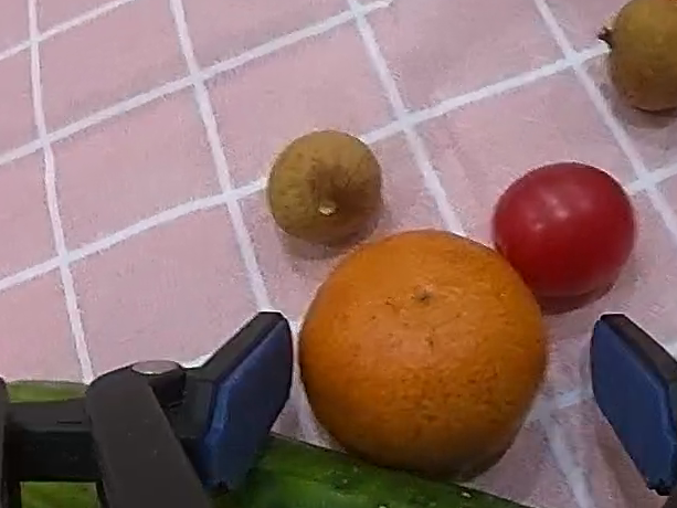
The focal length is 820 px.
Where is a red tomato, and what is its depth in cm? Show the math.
Location: (563, 230)
Opposite edges: (525, 174), (612, 285)
Span in pixels = sqrt((612 - 525)**2 + (285 - 174)**2) = 141 px
Real span ~ 3.0 cm
Depth = focal length * real span / span in pixels = 820 * 3.0 / 141 = 17.4 cm
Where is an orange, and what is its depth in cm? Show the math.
Location: (425, 351)
Opposite edges: (311, 301), (532, 399)
Span in pixels = sqrt((532 - 311)**2 + (399 - 301)**2) = 242 px
Real span ~ 4.4 cm
Depth = focal length * real span / span in pixels = 820 * 4.4 / 242 = 14.9 cm
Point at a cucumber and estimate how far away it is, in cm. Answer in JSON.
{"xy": [370, 506], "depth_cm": 12.6}
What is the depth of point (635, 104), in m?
0.196
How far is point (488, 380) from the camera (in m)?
0.141
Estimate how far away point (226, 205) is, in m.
0.195
